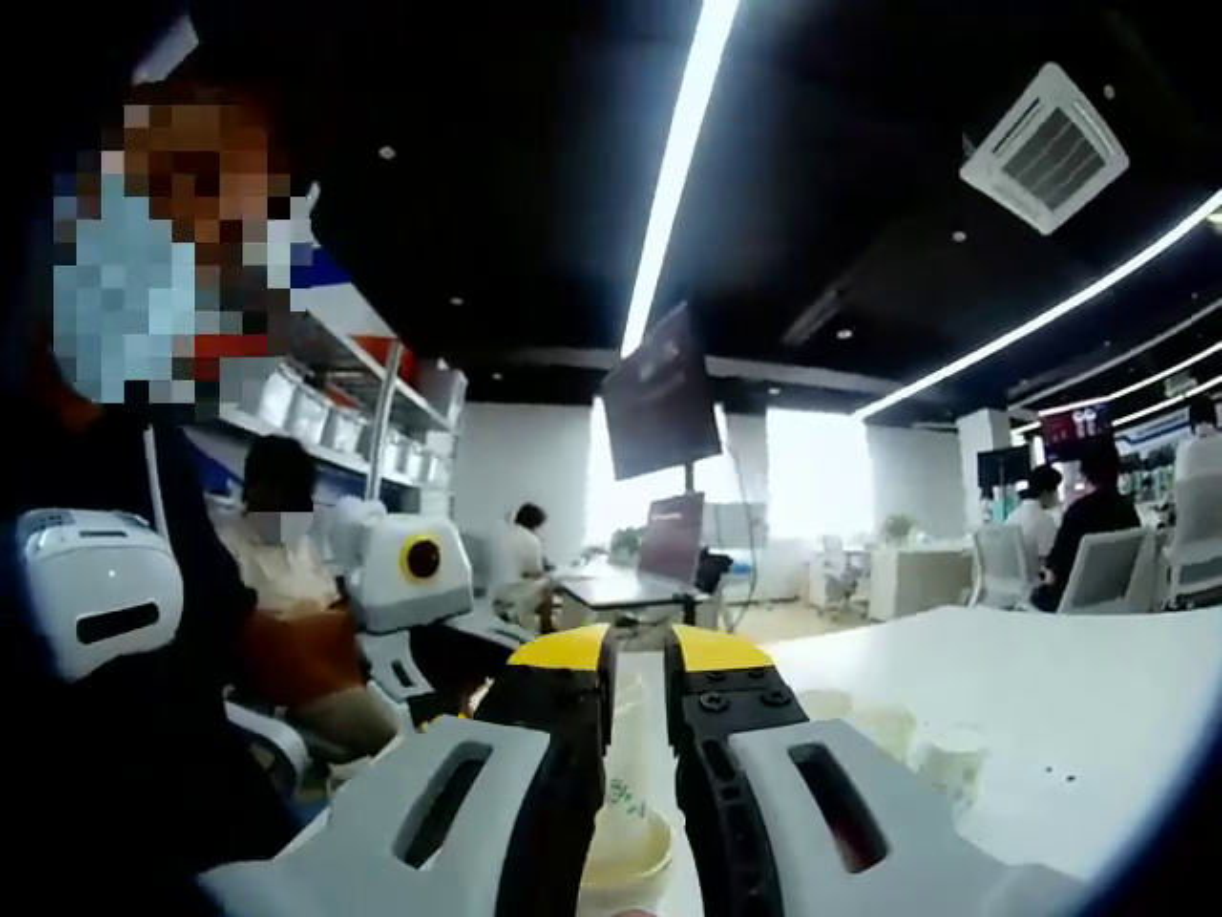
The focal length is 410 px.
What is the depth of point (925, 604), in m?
3.002
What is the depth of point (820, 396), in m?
5.078
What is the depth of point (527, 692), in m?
0.071
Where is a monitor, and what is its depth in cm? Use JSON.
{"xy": [659, 390], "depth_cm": 102.2}
